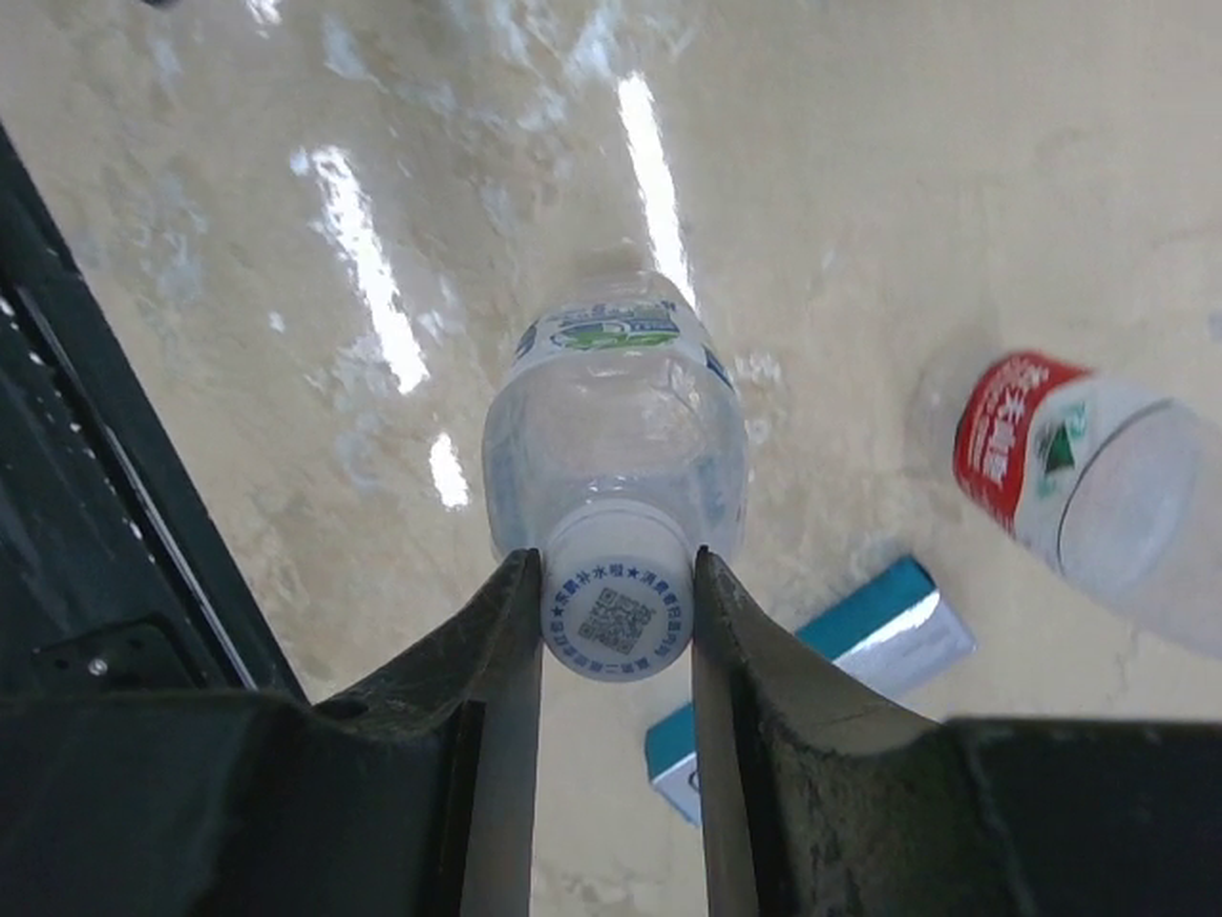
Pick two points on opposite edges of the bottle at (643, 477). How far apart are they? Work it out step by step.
Physical span ≈ 6.5 cm
Edges: (485, 477), (745, 477)
Apparent span = 745 − 485 = 260 px
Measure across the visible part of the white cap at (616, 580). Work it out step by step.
Physical span ≈ 3.5 cm
Edges: (616, 501), (616, 681)
Apparent span = 681 − 501 = 180 px
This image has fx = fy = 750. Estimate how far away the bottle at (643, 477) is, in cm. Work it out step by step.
Depth = focal length × physical span ÷ apparent span = 750 × 6.5 ÷ 260 = 18.8 cm
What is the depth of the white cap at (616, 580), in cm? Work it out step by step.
Depth = focal length × physical span ÷ apparent span = 750 × 3.5 ÷ 180 = 14.6 cm
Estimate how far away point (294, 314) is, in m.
0.34
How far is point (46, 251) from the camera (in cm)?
32.2
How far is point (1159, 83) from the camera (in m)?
0.33
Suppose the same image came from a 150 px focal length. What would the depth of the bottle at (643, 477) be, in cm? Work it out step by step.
Depth = focal length × physical span ÷ apparent span = 150 × 6.5 ÷ 260 = 3.8 cm
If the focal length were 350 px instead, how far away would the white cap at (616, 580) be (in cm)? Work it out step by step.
Depth = focal length × physical span ÷ apparent span = 350 × 3.5 ÷ 180 = 6.8 cm
